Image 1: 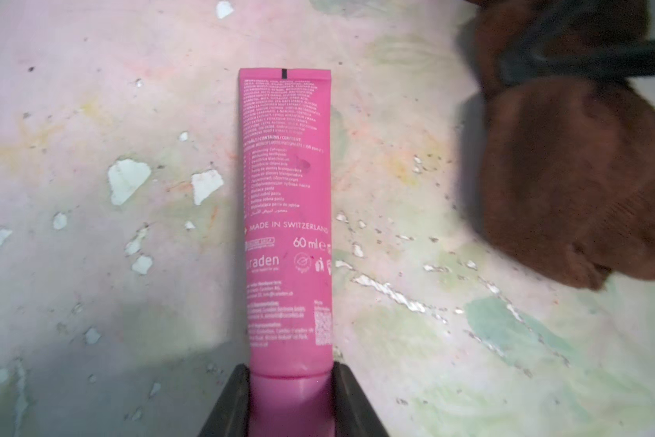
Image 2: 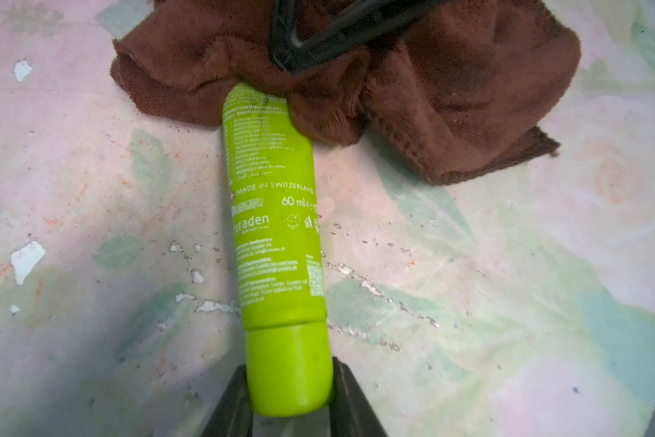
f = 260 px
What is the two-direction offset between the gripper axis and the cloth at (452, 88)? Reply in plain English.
7.2 cm right and 8.2 cm up, then it's aligned.
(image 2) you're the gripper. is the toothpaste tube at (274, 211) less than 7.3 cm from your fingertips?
yes
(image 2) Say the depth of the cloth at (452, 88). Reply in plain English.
That's 11.9 cm.
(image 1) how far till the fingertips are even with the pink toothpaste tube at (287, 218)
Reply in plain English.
About 2.3 cm, forward only.
